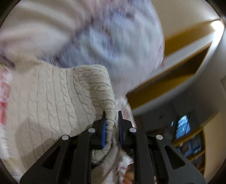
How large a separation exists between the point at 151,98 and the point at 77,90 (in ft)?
5.54

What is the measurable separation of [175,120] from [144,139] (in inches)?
166.02

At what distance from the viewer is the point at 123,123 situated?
8.6 cm

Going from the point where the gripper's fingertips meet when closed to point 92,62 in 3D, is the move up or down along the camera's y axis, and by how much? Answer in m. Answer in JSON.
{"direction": "up", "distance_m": 0.118}

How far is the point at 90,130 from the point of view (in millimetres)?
75

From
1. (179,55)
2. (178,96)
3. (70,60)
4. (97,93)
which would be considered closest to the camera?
(97,93)

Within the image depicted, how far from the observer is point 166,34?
0.31m

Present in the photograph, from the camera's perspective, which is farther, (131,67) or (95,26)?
(131,67)

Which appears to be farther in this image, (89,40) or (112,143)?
(89,40)

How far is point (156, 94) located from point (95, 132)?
5.643 ft

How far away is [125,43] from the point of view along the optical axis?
0.713 ft

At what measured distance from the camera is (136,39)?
0.713 feet

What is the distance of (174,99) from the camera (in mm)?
3070

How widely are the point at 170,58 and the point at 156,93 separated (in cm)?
115.5

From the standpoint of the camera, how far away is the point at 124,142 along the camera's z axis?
2.55 inches

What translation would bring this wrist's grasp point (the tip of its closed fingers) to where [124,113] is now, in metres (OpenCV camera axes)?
(0.074, 0.092, 0.390)

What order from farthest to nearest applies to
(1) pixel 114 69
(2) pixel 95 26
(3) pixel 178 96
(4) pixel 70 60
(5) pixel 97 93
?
(3) pixel 178 96
(1) pixel 114 69
(4) pixel 70 60
(2) pixel 95 26
(5) pixel 97 93

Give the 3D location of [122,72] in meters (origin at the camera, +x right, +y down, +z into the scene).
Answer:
(0.034, -0.071, 0.297)

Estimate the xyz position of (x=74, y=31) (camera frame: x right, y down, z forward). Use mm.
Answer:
(-94, -150, 159)

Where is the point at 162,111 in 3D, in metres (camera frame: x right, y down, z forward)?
(2.202, 0.838, 3.327)

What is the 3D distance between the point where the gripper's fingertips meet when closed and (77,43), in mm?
183

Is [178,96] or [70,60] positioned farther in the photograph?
[178,96]

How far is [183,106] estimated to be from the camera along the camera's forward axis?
2818mm

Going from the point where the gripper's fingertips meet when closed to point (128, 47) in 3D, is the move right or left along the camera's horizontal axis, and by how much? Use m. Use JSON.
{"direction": "right", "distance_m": 0.048}

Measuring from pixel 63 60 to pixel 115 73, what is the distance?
0.17 meters

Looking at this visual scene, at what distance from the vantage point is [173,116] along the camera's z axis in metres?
3.06

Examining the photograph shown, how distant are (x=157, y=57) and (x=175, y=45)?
10.20 inches
